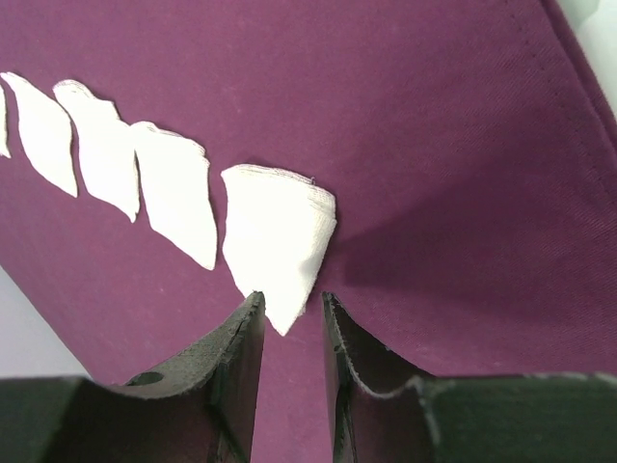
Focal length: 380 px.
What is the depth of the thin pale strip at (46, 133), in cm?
23.7
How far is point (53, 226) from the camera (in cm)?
30.1
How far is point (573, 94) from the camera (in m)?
0.088
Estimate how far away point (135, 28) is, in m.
0.152
